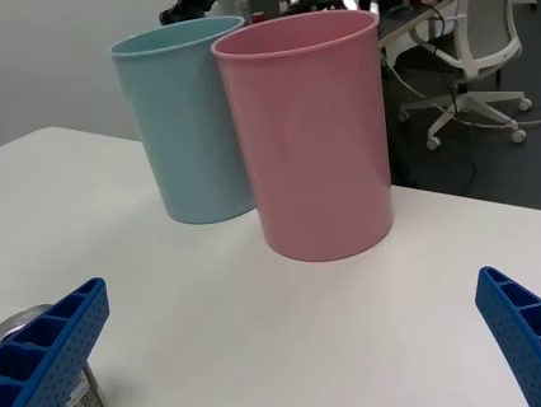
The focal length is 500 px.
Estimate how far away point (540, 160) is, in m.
2.22
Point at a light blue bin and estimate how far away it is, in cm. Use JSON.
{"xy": [177, 98], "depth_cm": 54.5}
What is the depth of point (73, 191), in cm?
77.1
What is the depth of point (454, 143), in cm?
251.7
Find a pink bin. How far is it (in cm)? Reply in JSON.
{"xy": [307, 115], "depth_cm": 43.6}
